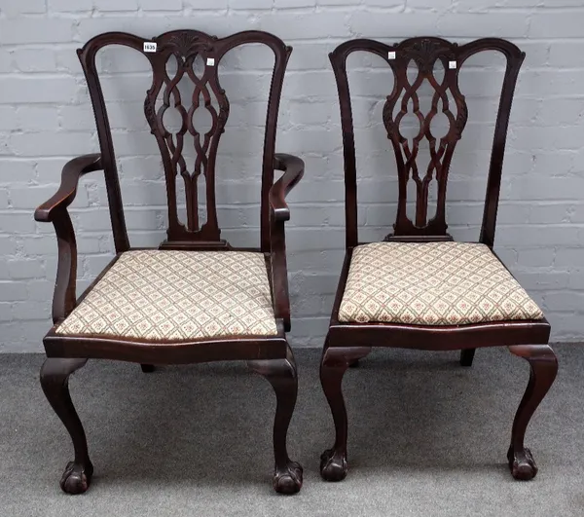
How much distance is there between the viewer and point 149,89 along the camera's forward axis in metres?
2.05

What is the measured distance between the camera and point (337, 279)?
7.82ft

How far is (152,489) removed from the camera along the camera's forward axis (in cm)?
186

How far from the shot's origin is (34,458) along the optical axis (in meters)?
1.97

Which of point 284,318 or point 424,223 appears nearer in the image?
point 284,318

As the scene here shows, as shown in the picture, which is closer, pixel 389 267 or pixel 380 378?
pixel 389 267

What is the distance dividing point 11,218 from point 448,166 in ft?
4.24

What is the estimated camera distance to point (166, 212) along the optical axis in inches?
89.4

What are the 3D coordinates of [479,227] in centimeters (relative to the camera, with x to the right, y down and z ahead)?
(57, -9, 230)

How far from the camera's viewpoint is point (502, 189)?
2266 millimetres

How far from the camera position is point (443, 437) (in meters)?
2.03

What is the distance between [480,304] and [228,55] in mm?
969

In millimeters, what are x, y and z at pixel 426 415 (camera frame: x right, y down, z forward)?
(378, 439, 2129)

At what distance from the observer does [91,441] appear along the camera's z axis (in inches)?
80.4

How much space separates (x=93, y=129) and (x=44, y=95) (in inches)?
6.3

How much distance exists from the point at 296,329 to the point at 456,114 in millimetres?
844

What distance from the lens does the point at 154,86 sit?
78.2 inches

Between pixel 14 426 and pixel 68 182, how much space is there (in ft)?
2.44

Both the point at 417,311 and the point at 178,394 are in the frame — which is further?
the point at 178,394

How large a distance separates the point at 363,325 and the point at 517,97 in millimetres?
874

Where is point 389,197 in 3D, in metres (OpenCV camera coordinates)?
(0.29, -0.18, 2.26)
